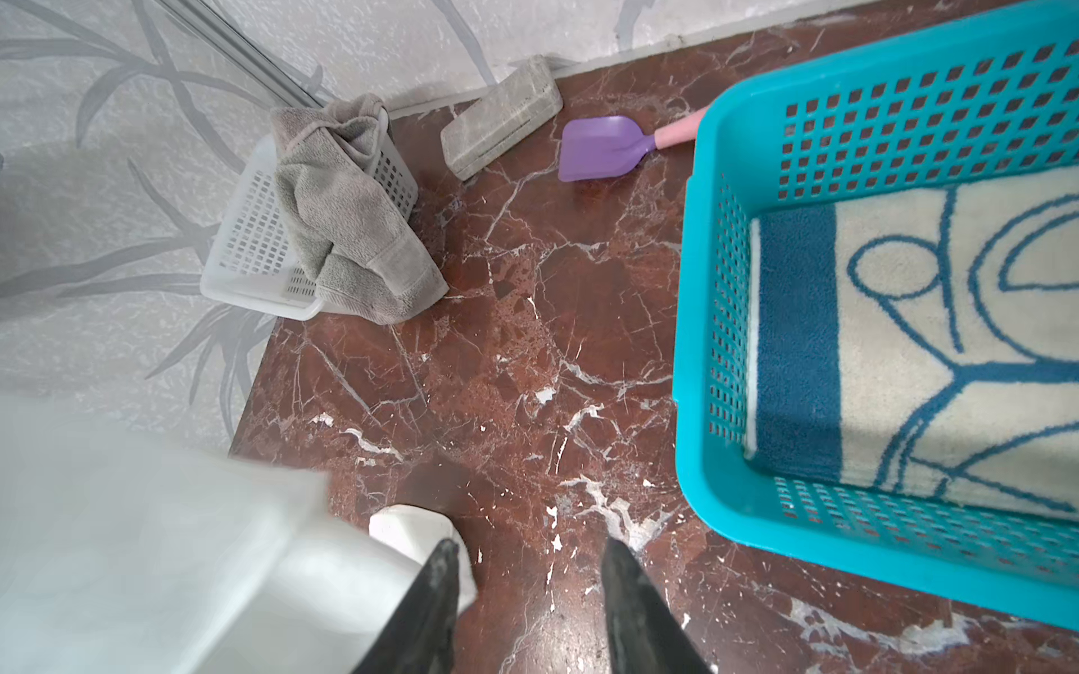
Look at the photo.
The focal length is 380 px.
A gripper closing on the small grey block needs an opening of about 0.072 m.
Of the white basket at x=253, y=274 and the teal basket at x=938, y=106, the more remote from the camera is the white basket.
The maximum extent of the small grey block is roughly 0.159 m.
